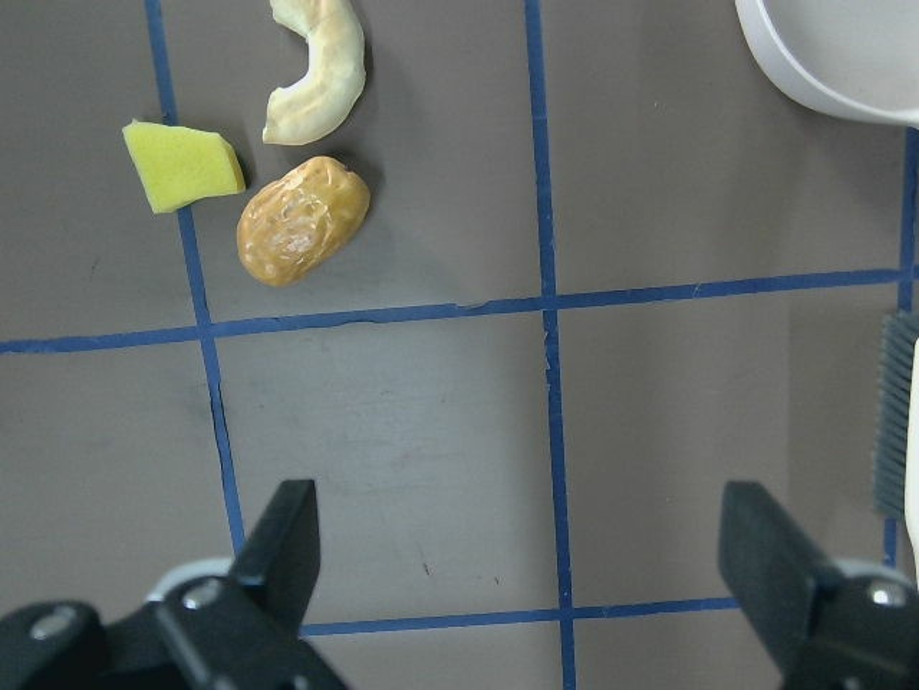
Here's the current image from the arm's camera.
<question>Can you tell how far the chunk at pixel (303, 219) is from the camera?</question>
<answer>15.7 inches</answer>
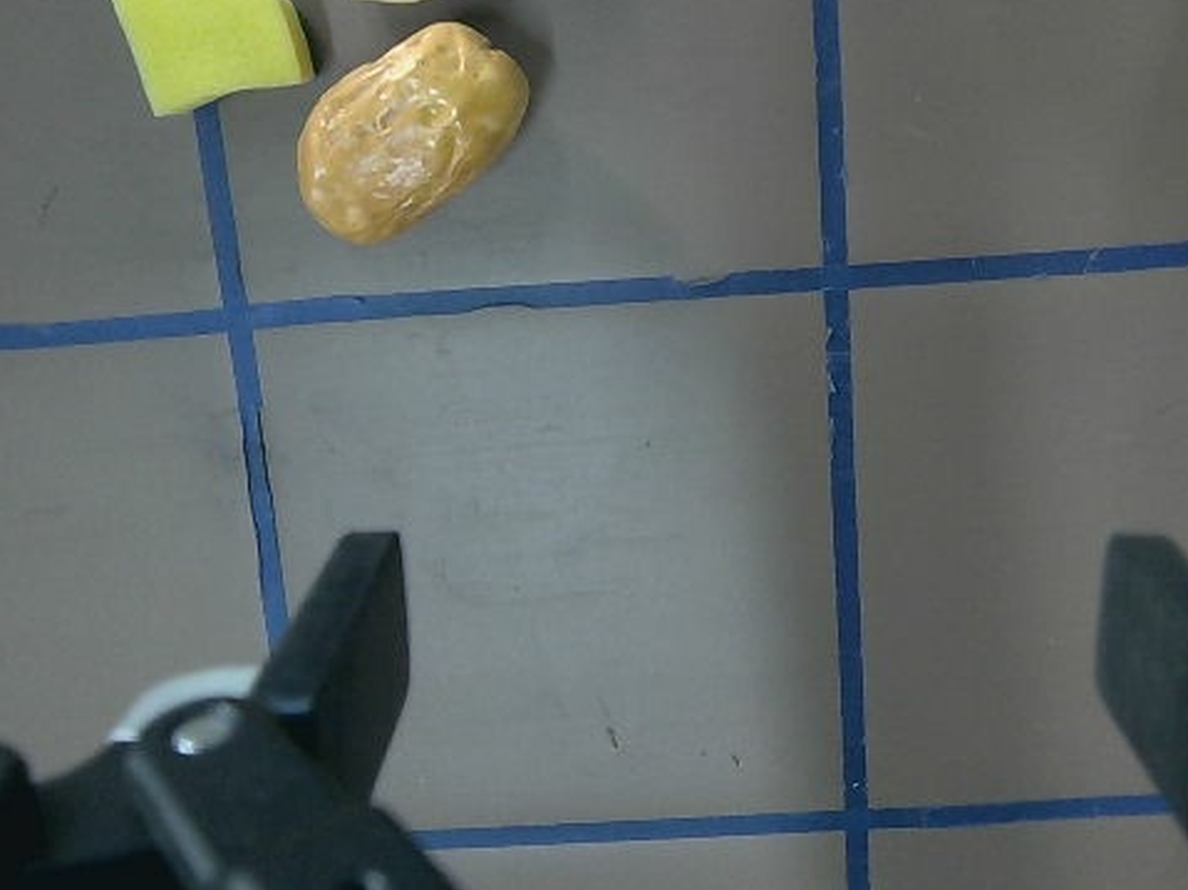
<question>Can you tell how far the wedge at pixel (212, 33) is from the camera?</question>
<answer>16.3 inches</answer>
